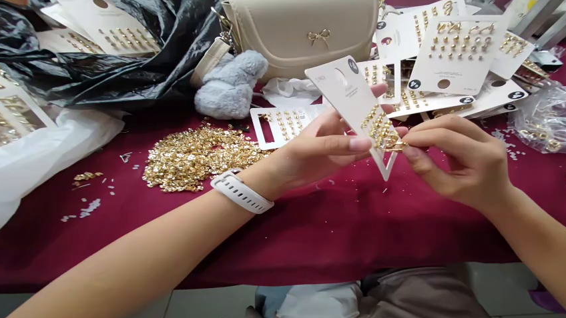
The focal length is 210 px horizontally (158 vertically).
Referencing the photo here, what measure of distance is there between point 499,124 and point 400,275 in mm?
342

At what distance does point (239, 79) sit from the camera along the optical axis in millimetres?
285

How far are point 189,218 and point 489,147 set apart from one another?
219 mm

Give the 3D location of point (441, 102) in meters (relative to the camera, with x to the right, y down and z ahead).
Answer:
(0.196, -0.095, 0.234)

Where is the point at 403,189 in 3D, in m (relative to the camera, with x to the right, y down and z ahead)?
(0.134, 0.044, 0.210)

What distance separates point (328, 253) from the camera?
17.9 cm

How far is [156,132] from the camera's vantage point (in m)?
0.309

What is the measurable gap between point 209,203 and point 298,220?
0.082 m

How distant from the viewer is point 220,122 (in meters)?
0.315

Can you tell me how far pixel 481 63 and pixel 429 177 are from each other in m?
0.221

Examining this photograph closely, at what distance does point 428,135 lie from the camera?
0.407 ft

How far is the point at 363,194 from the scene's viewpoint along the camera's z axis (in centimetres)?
21.4

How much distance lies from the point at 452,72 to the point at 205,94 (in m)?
0.298

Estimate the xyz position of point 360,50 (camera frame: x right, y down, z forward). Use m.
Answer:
(0.117, -0.212, 0.316)

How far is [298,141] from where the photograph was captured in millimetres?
142

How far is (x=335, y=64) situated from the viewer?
0.476ft

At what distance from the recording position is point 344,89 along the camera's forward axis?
141 mm
